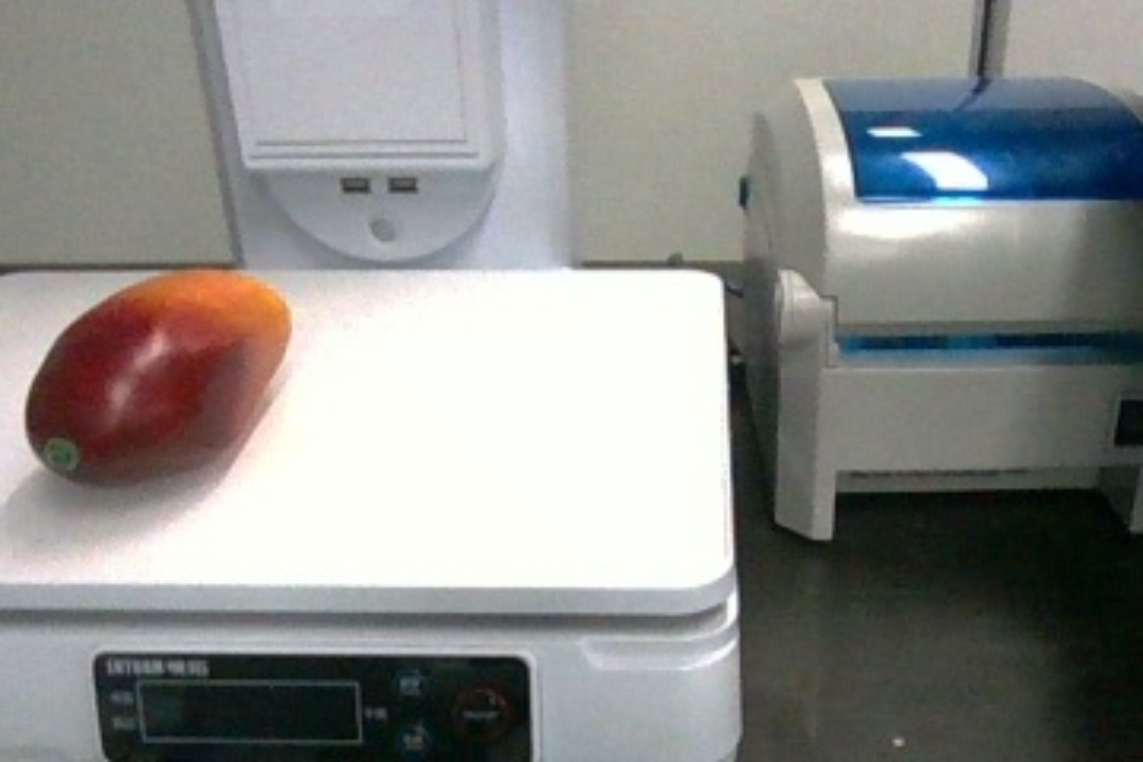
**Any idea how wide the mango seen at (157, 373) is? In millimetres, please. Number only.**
77

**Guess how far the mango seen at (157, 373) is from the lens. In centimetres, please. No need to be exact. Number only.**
40

